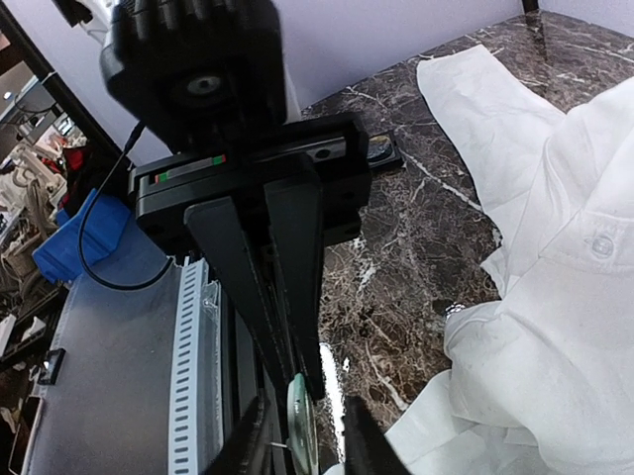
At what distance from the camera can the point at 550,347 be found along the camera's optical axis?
139 mm

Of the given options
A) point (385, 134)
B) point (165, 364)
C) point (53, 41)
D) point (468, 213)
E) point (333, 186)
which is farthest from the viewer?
point (53, 41)

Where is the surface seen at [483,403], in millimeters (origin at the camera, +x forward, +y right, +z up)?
(144, 90, -85)

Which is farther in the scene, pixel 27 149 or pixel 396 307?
pixel 27 149

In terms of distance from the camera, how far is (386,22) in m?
0.550

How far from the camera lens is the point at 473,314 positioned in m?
0.186

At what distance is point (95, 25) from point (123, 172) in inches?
16.77

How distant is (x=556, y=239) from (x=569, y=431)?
0.309 ft

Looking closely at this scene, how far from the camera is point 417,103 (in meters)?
0.460

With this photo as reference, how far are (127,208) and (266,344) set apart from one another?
2.306ft

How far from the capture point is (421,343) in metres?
0.241

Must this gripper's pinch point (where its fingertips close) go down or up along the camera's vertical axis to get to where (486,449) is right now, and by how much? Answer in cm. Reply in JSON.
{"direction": "down", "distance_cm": 7.4}

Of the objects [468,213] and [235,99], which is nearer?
[235,99]

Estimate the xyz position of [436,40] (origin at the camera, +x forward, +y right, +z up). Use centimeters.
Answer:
(58.0, 26.3, 40.8)

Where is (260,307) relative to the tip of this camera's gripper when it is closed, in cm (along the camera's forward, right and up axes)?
(1.7, -1.6, 2.9)

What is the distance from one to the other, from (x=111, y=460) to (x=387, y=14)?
820 millimetres

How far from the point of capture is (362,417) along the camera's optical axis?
7.8 centimetres

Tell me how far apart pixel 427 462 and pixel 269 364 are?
0.134m

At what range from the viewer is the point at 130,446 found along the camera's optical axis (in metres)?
0.286

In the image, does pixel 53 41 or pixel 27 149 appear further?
pixel 27 149

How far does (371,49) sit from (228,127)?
621 mm

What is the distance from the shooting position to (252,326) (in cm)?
11.0

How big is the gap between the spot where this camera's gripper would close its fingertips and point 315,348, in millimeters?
22

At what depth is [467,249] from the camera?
0.274 meters

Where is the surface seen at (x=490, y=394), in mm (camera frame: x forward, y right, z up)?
(135, 88, -75)

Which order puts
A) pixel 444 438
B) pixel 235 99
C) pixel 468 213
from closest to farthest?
pixel 235 99 < pixel 444 438 < pixel 468 213

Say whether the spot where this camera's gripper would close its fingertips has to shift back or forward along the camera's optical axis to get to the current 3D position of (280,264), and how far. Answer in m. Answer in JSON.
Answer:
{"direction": "forward", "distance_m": 0.019}
